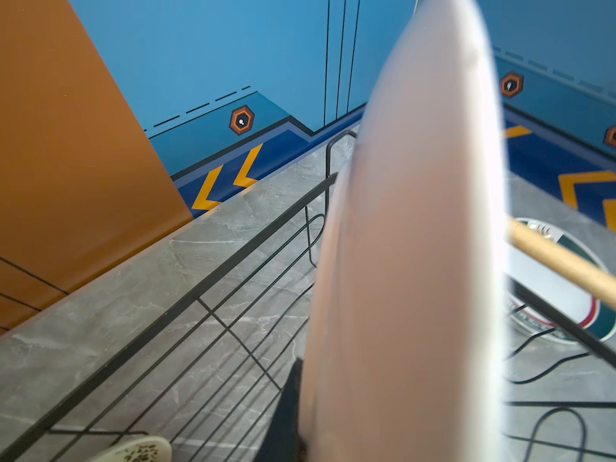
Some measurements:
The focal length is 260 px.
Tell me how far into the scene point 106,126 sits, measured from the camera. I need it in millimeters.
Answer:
313 mm
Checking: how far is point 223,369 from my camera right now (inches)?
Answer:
13.1 in
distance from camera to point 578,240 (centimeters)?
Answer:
42.2 cm
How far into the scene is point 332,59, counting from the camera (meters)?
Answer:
0.472 m
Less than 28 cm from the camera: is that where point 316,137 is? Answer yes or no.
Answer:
no
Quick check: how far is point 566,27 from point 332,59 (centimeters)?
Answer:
38.9 cm
